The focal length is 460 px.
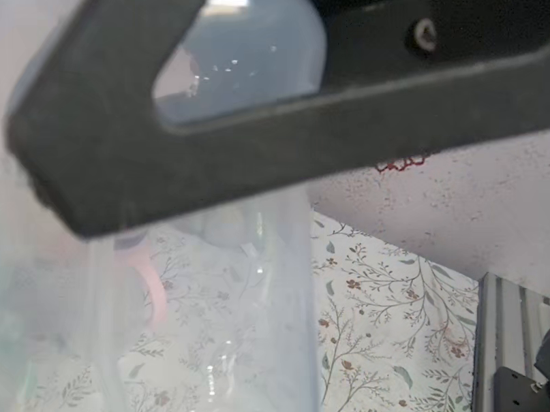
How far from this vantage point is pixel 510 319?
0.622 meters

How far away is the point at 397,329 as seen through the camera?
0.536m

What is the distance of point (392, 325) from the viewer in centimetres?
53.9

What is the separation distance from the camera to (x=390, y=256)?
67.1 centimetres

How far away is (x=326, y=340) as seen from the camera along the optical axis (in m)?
0.484

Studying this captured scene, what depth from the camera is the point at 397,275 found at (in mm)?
631
